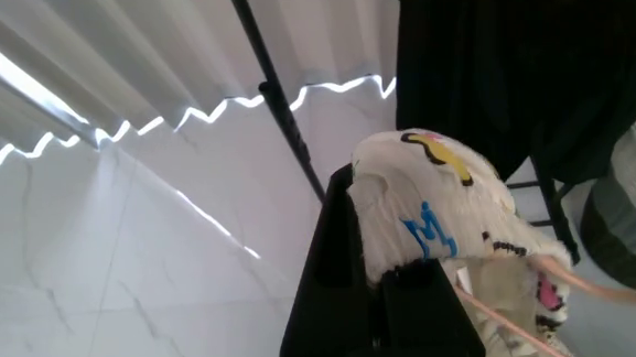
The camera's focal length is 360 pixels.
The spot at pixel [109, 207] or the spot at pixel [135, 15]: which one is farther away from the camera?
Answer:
The spot at pixel [109, 207]
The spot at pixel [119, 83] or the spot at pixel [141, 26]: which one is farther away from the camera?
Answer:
The spot at pixel [119, 83]
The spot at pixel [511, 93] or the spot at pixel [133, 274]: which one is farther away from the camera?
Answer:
The spot at pixel [133, 274]
